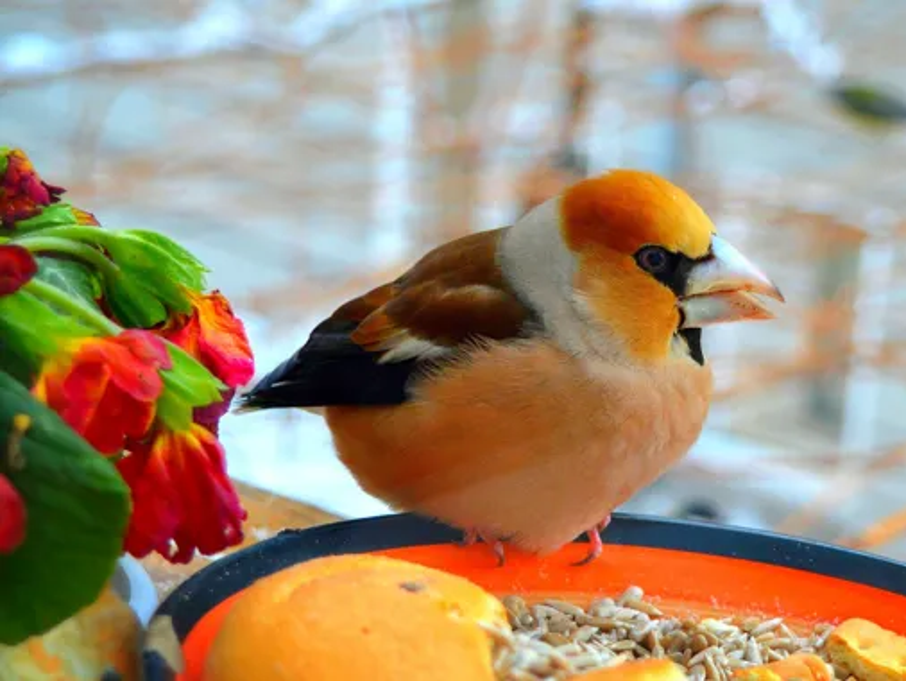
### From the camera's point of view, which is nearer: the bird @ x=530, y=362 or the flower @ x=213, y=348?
flower

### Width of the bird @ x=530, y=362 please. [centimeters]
9.6

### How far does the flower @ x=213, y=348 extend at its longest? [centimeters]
3.1

